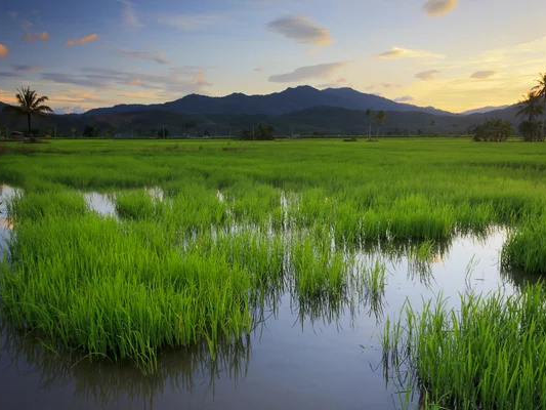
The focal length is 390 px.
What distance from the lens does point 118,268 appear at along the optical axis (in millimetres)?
4101

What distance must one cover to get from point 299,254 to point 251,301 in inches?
51.4

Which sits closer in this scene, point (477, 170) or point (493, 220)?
point (493, 220)

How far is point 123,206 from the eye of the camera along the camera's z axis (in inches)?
344

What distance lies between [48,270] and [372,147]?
130 feet

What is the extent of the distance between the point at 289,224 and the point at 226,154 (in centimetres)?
2124

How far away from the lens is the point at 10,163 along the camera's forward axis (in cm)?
1910

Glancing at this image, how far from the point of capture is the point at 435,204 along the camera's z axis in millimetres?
8826

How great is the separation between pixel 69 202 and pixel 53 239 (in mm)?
3677

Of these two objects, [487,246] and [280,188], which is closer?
[487,246]

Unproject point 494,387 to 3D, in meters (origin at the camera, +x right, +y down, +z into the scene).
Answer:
(1.29, 1.06, 2.33)

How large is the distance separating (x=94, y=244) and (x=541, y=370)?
4798 millimetres

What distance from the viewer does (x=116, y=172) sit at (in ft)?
51.6

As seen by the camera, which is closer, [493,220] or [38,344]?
[38,344]

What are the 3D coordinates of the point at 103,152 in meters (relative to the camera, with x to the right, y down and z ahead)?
(-13.01, -4.06, 29.87)

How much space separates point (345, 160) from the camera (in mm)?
22491

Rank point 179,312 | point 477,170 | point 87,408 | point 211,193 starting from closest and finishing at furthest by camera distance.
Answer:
point 87,408
point 179,312
point 211,193
point 477,170

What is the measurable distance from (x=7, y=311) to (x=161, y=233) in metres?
2.45

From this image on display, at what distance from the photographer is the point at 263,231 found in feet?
23.3

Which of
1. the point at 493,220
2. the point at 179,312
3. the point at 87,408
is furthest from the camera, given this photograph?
the point at 493,220

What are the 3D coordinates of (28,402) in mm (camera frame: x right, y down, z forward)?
(-1660, 1337, 2615)

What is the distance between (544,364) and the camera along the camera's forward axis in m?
2.39

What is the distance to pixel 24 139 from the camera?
45.5 metres
